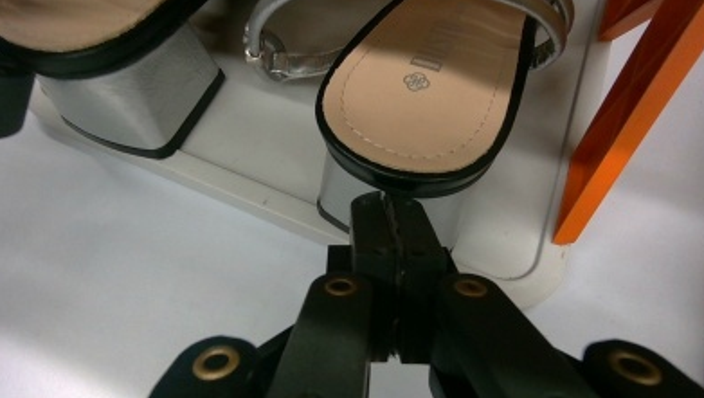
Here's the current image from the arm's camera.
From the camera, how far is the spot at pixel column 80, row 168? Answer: 16.7 cm.
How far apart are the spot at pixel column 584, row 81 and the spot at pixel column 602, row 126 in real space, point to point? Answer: 5.0 cm.
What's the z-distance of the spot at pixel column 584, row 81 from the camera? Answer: 17.3 cm.
